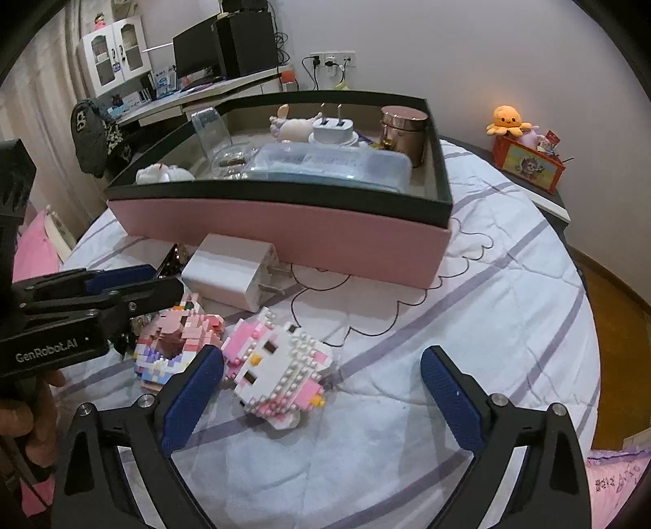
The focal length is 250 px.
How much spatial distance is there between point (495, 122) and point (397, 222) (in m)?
1.129

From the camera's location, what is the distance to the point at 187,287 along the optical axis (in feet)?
0.498

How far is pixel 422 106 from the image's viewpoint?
0.223 metres

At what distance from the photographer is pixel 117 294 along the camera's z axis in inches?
3.85

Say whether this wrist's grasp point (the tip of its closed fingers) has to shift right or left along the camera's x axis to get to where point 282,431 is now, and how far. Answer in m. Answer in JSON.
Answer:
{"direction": "left", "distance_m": 0.018}

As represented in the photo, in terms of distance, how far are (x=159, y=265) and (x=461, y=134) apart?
1.318 meters

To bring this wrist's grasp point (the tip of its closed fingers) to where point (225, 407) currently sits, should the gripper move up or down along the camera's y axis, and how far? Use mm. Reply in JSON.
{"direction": "down", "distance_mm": 26}

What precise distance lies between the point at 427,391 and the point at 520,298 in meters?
0.091

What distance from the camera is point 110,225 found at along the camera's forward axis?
0.706 feet

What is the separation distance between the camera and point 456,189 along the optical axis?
19.0cm

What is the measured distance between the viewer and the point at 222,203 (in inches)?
5.08

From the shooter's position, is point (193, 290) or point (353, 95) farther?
point (353, 95)

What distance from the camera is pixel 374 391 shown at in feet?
0.348

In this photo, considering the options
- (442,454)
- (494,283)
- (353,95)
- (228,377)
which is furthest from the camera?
(353,95)

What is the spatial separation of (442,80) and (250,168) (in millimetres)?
1223

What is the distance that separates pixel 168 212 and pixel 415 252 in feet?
0.529

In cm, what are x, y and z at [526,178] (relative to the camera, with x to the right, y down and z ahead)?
(88.6, -43.5, 74.3)

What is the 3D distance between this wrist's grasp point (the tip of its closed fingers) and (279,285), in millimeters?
46

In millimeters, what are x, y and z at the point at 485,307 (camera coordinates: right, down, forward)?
(96, 16, 124)

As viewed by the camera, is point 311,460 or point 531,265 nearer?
point 311,460

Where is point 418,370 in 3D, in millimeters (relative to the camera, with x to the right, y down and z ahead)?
(47, 44, 109)

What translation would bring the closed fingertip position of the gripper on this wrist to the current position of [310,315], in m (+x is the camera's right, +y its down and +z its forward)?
(-0.007, -0.017, 0.005)

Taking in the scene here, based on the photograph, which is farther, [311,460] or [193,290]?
[193,290]

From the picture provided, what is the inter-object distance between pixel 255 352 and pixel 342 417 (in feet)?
0.159

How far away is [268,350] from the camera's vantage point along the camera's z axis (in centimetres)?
10.0

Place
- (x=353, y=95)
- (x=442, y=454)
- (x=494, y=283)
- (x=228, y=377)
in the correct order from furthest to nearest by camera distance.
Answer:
(x=353, y=95)
(x=494, y=283)
(x=228, y=377)
(x=442, y=454)

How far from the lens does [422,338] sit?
4.67 inches
